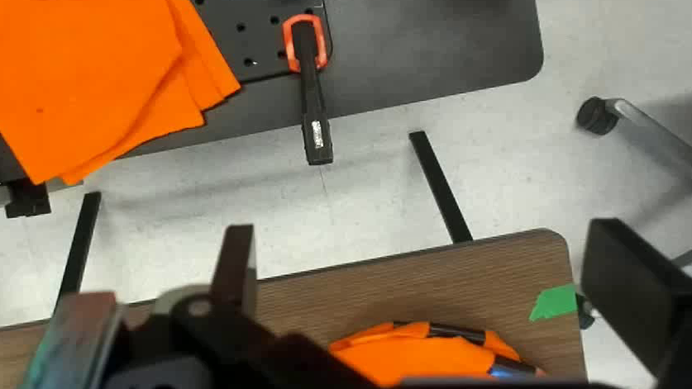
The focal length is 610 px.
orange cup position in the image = Not found.
